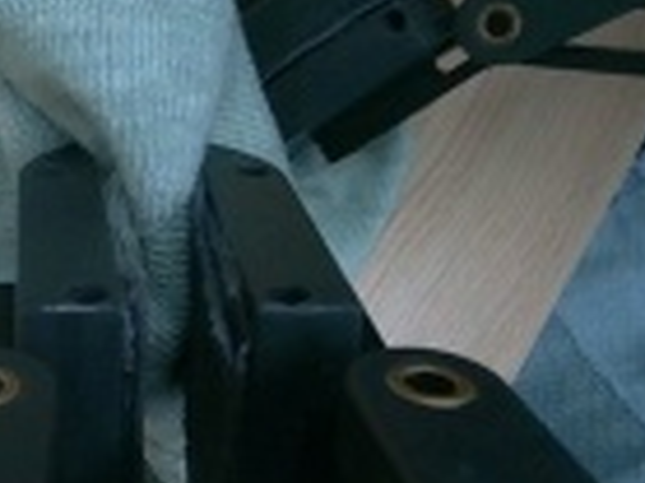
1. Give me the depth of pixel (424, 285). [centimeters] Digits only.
18.0
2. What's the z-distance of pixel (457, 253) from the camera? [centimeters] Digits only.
18.4
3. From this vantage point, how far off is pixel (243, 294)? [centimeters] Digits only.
8.2
